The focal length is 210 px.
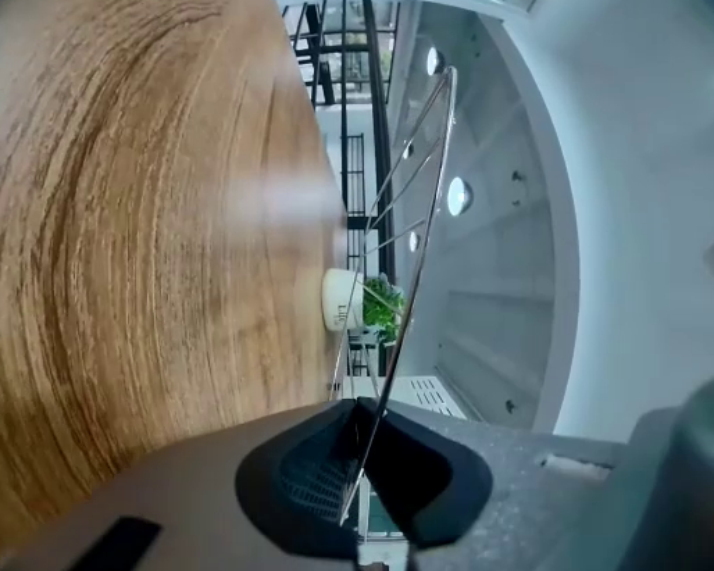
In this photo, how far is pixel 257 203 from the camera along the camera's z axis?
14.9cm

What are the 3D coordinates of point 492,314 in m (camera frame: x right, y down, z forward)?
(2.544, 0.537, 3.522)

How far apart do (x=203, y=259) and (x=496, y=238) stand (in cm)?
419.8

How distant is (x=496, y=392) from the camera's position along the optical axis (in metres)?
3.116

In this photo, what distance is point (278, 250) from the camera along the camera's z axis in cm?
19.3

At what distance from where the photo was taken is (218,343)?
10.4cm

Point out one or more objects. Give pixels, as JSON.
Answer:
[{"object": "wire rack", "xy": [431, 185]}]

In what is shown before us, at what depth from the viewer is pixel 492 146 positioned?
286.1 centimetres

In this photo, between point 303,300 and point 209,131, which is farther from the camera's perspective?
point 303,300

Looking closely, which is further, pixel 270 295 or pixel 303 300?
pixel 303 300

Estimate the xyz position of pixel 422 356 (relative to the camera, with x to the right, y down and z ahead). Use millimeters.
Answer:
(1906, 2044, 5716)

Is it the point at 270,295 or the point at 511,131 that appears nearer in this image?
the point at 270,295

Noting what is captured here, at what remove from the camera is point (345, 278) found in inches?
15.54

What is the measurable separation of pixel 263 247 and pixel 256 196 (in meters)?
0.041

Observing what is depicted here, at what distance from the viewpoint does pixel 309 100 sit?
0.255m

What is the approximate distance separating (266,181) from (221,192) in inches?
2.51

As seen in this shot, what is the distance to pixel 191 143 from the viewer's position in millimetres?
75

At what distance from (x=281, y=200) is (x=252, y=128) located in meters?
0.075
